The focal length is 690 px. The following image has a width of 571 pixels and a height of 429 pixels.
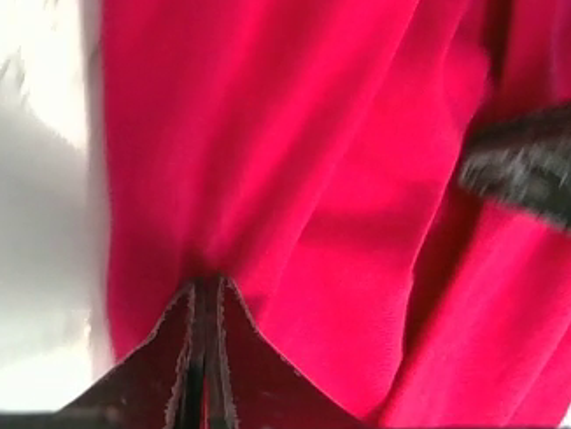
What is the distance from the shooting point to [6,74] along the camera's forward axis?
0.107 m

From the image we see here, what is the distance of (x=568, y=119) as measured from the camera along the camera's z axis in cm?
15.4

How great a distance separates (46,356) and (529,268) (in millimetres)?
151

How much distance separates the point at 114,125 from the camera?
4.78 inches

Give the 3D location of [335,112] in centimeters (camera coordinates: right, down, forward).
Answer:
(1.0, -2.1, 14.2)

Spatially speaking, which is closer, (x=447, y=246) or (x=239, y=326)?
(x=239, y=326)

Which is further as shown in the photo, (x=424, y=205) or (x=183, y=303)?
(x=424, y=205)

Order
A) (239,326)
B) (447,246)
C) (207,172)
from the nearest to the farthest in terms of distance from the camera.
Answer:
(239,326), (207,172), (447,246)

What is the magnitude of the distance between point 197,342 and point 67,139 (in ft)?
0.144

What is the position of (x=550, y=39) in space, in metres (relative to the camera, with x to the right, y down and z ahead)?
(0.062, -0.041, 0.167)

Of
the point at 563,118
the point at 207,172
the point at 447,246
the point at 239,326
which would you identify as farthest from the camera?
the point at 447,246

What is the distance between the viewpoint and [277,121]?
13.6 centimetres

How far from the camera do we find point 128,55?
117 mm

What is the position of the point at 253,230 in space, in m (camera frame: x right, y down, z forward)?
(-0.007, 0.003, 0.145)

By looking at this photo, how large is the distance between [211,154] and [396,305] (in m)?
0.070

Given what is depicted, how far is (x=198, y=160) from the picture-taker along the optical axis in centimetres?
13.1

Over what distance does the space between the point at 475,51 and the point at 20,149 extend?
105 mm

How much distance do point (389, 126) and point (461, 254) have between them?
0.058m

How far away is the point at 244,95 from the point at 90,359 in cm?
6.5

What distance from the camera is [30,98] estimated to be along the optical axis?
11.1 cm

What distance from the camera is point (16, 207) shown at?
0.388 ft

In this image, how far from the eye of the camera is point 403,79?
0.151 metres

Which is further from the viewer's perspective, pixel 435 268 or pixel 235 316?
pixel 435 268
